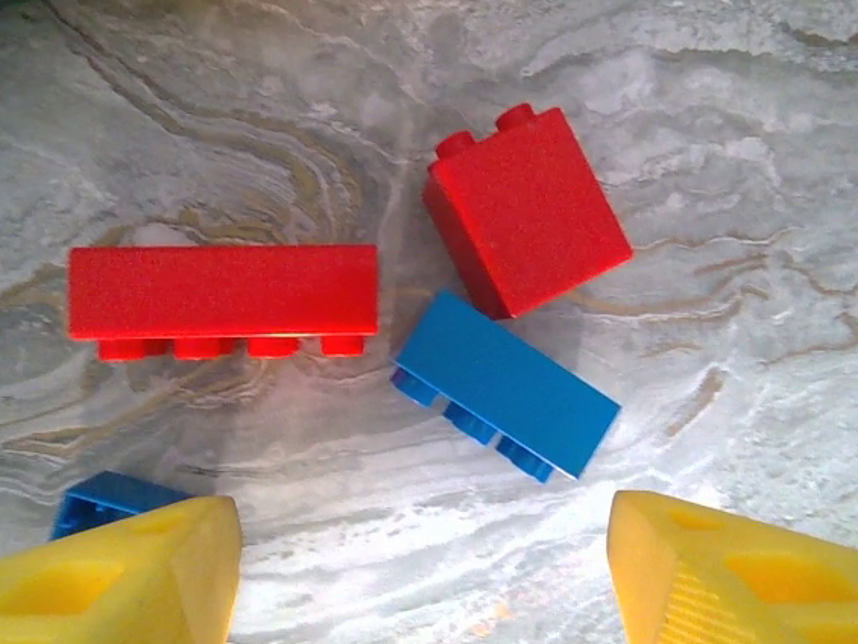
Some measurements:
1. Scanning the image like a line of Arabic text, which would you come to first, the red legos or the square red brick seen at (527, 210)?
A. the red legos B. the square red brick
B
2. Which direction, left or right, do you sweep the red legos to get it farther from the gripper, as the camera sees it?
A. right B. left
B
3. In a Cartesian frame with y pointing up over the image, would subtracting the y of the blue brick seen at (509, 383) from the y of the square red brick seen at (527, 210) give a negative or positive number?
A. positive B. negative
A
